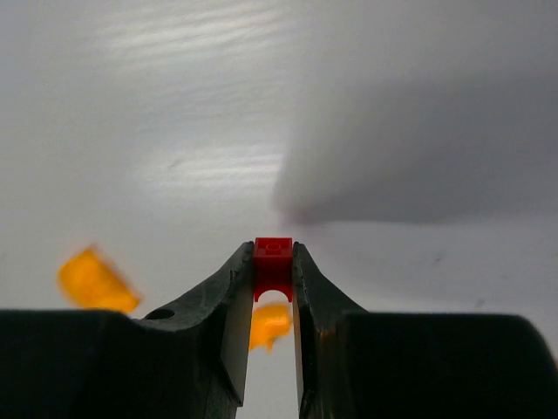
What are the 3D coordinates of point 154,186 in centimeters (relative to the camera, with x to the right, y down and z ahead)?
(-6.9, -1.1, 17.8)

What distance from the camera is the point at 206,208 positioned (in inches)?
7.00

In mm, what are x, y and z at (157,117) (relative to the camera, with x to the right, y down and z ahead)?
(-60, -42, 158)

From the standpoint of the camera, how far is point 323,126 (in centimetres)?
14.3

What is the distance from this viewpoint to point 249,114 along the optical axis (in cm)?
14.7

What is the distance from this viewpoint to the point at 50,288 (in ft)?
0.809

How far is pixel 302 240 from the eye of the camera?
17.4 cm

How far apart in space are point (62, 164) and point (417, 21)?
0.185m

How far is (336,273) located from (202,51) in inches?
4.84

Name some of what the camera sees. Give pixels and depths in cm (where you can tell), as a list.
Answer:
- table [201,165]: 16.6 cm
- red lego [273,259]

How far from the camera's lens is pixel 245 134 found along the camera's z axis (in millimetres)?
153

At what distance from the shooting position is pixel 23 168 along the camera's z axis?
7.59 inches

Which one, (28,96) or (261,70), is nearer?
(261,70)

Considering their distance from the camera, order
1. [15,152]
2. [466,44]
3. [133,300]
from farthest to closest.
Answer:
[133,300] → [15,152] → [466,44]

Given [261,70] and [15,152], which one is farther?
[15,152]

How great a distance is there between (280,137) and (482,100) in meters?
0.079

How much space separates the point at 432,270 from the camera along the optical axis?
0.546 feet

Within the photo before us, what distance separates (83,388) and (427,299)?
0.175 meters
